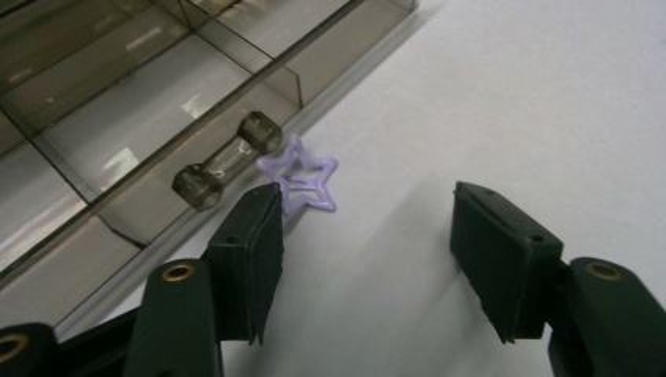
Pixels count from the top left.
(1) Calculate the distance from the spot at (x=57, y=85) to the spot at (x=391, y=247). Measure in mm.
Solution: 131 millimeters
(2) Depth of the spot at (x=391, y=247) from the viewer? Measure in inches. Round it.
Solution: 4 inches
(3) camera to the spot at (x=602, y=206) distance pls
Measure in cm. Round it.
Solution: 11 centimeters
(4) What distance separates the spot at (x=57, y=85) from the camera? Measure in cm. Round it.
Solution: 12 centimeters
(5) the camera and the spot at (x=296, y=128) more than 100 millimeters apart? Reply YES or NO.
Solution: YES
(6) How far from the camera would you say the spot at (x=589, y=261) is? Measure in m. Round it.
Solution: 0.06 meters
